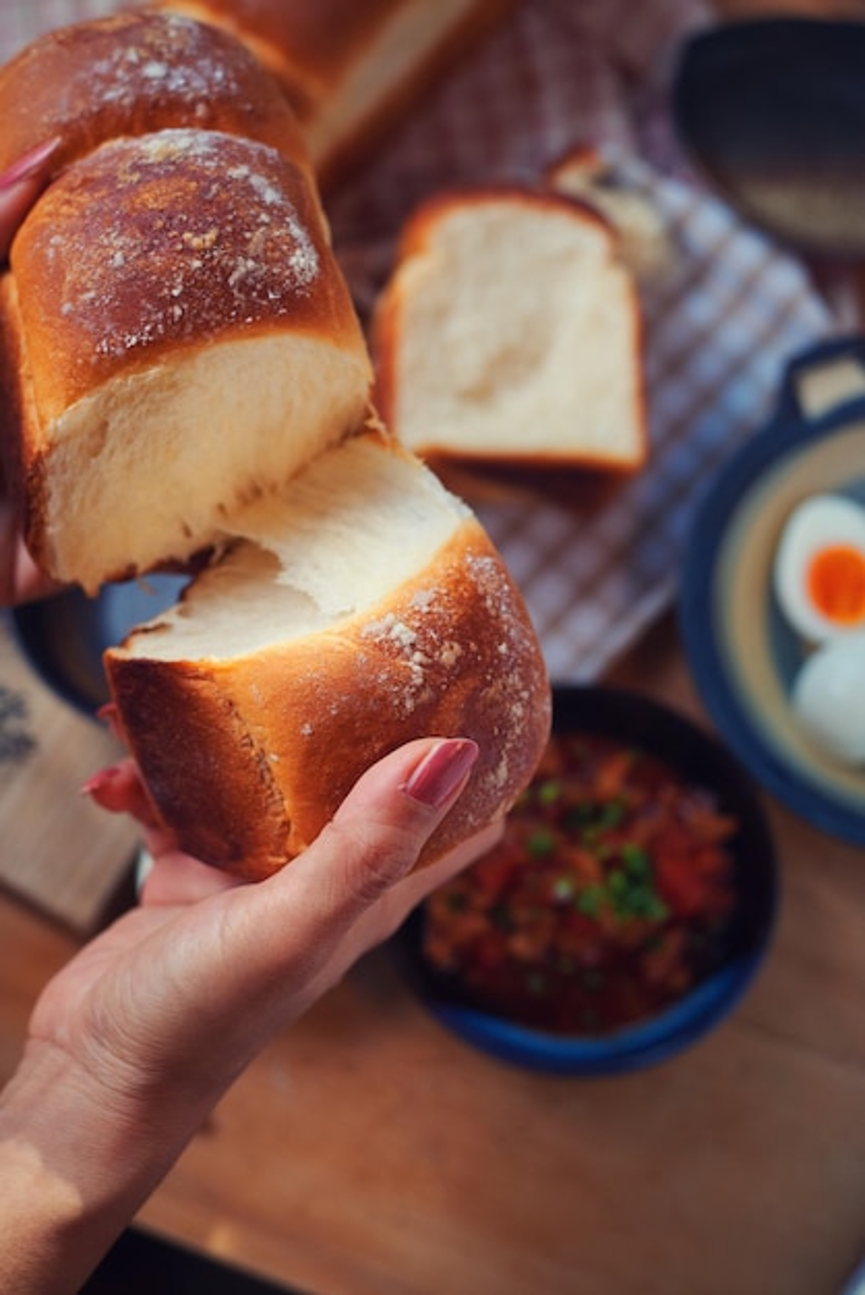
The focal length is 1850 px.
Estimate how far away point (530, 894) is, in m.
0.688
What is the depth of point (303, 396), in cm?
51.6
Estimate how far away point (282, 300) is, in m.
0.489
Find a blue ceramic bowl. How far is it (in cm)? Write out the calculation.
Position in the image: (741, 934)
Edges: (543, 1070), (717, 743)
Apparent span = √((717 - 543)² + (1070 - 743)²) = 370 px
Real span ≈ 13.5 cm
Distance from the camera = focal length · real span / apparent span = 1850 · 13.5 / 370 = 67.5 cm
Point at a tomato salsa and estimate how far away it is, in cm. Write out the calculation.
Position in the image: (588, 896)
Edges: (464, 1000), (708, 793)
Apparent span = √((708 - 464)² + (1000 - 793)²) = 320 px
Real span ≈ 11.9 cm
Distance from the camera = focal length · real span / apparent span = 1850 · 11.9 / 320 = 68.8 cm
